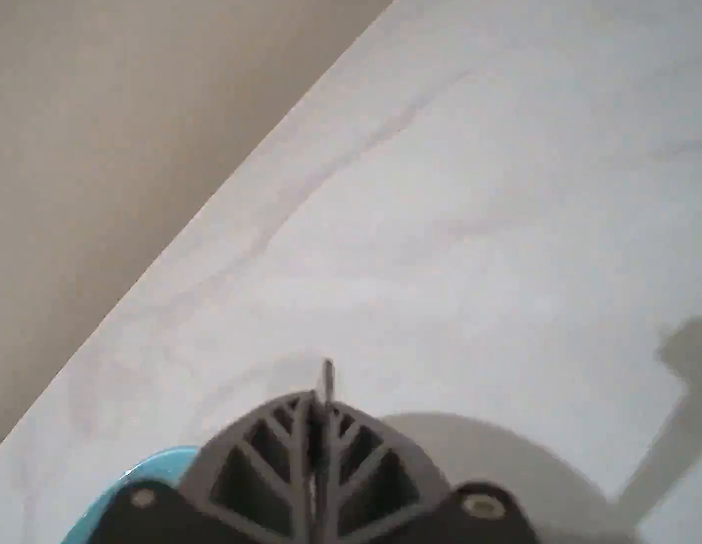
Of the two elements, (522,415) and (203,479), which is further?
(522,415)

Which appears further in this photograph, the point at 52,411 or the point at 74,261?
the point at 74,261

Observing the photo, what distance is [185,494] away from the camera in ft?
0.253

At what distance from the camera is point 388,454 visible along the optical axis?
0.310 ft

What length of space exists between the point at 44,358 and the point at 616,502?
1.033 metres

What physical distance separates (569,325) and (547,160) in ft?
0.307

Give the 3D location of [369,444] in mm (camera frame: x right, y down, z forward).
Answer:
(4, 37, 103)

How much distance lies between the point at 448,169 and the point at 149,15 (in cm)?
65.4

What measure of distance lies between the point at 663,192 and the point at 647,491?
0.101m

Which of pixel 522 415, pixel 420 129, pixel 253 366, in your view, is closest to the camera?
pixel 522 415

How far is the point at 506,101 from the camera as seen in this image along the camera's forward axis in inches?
10.91

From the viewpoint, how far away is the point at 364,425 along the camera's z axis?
105 mm

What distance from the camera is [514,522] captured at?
2.86 inches

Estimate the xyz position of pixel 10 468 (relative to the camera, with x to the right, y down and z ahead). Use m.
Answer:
(-0.491, 0.286, 0.619)

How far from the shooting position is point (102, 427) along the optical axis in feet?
1.396

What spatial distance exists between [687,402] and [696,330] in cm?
2.1

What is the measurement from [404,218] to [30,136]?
734 mm

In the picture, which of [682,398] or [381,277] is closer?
[682,398]

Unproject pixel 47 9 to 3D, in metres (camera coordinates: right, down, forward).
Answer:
(-0.462, -0.404, 0.650)

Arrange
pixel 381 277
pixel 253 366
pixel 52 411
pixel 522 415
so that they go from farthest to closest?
pixel 52 411
pixel 253 366
pixel 381 277
pixel 522 415

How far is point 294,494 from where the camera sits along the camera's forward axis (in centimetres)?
8.2

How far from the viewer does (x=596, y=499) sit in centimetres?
11.7

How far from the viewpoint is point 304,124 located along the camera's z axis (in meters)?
0.573
